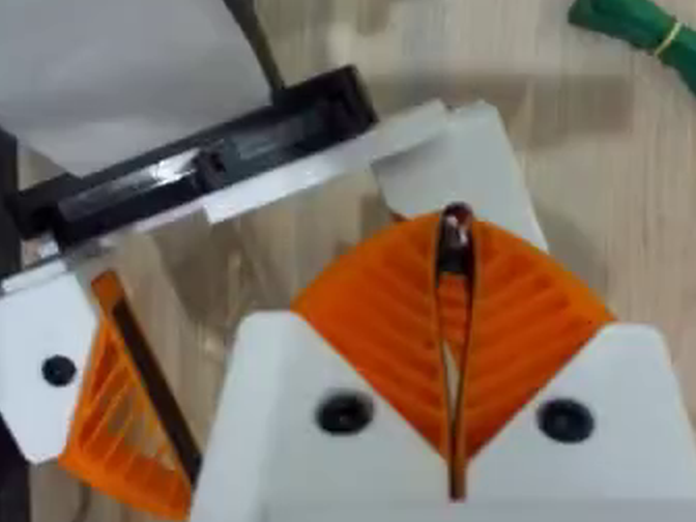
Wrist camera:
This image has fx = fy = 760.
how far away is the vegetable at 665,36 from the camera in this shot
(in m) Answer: 0.351
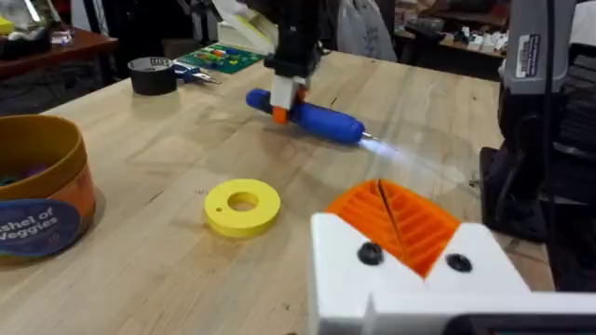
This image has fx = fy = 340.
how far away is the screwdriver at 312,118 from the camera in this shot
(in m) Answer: 0.553
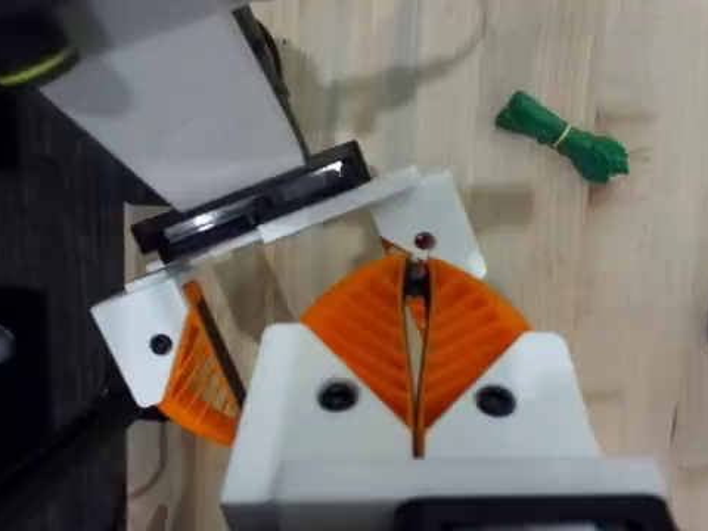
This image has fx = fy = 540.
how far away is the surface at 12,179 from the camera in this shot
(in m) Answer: 1.307
